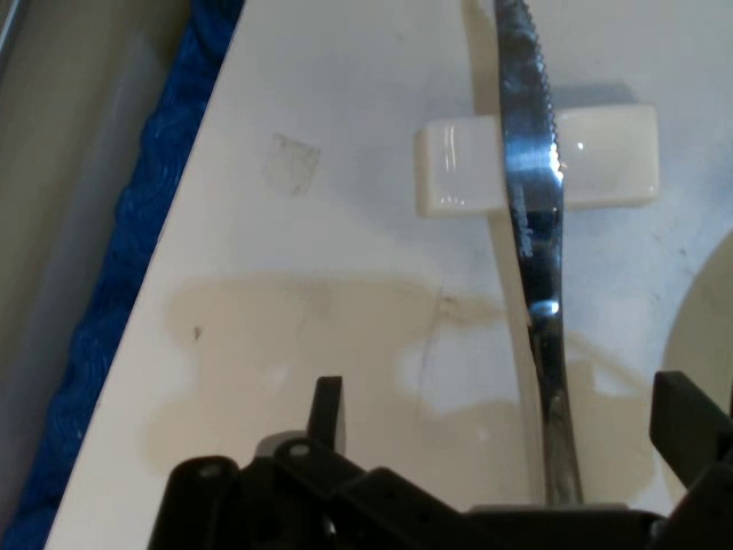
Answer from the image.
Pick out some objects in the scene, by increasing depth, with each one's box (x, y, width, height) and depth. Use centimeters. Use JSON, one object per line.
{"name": "silver metal knife", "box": [494, 0, 89, 505], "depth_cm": 22.5}
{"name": "blue fabric", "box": [2, 0, 241, 550], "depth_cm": 46.7}

